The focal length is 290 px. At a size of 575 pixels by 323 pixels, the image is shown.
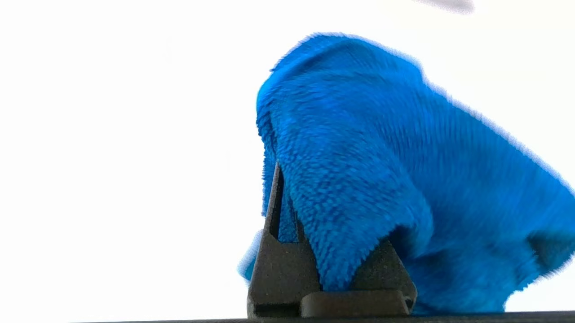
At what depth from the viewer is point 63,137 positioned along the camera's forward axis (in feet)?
0.606

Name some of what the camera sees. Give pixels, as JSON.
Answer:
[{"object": "towel", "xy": [368, 148]}]

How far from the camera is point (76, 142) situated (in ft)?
0.609
